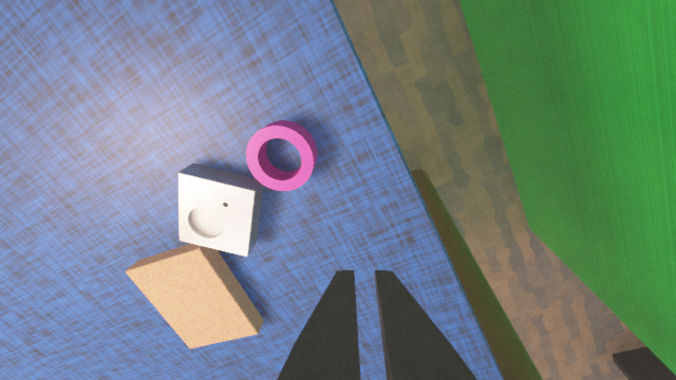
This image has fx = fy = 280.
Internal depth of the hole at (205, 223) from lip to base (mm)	5
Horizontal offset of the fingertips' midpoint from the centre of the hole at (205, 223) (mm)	130
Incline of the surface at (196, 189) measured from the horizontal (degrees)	0
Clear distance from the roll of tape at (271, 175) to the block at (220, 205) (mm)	7
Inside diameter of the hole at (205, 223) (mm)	30
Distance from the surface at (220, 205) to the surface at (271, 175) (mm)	48
